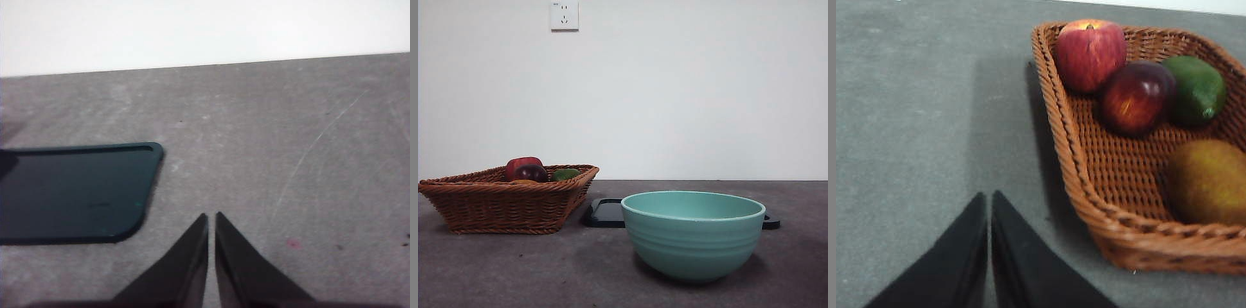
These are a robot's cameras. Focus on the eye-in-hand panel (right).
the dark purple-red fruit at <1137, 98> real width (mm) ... 68
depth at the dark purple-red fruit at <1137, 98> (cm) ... 31.8
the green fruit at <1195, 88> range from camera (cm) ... 33.9
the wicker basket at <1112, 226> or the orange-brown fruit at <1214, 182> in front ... wicker basket
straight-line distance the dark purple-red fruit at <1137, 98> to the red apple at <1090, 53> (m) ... 0.066
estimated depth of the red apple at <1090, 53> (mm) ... 361
